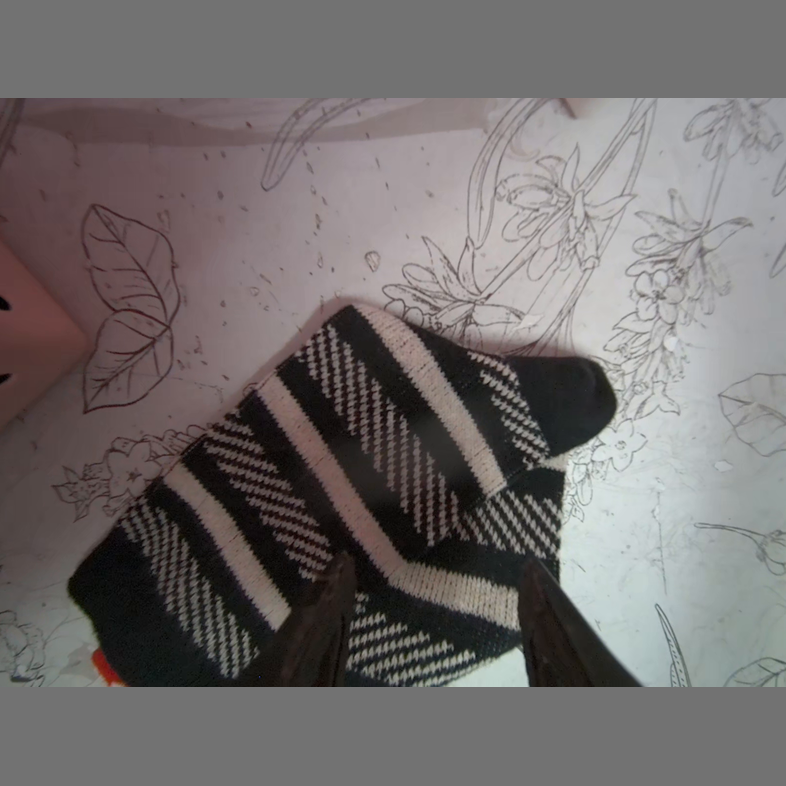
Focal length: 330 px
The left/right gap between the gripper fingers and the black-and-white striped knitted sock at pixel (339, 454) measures three centimetres left.
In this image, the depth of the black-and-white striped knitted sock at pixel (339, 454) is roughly eleven centimetres.
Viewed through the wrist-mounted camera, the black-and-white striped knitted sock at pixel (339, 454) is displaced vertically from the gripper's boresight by two centimetres up.
